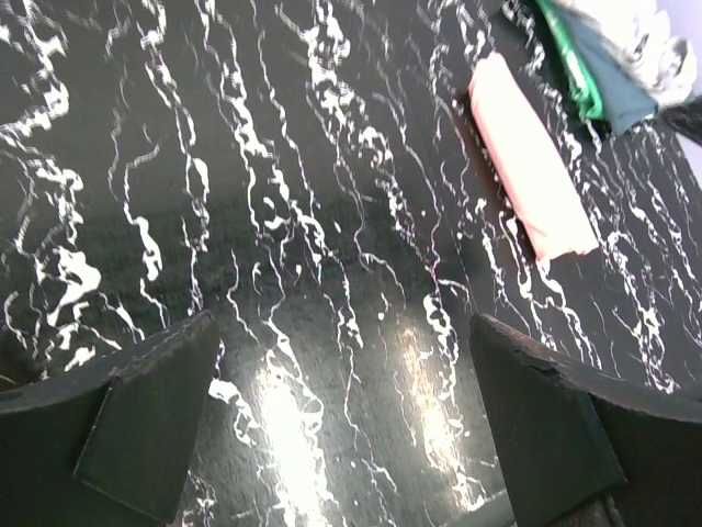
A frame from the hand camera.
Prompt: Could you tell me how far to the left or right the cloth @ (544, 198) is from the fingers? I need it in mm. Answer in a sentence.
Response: Seen from the wrist camera, the cloth @ (544, 198) is offset from the fingertips by 217 millimetres right.

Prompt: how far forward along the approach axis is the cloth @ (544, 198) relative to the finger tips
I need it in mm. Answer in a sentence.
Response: Along where the gripper points, the separation between its tips and the cloth @ (544, 198) is 291 millimetres.

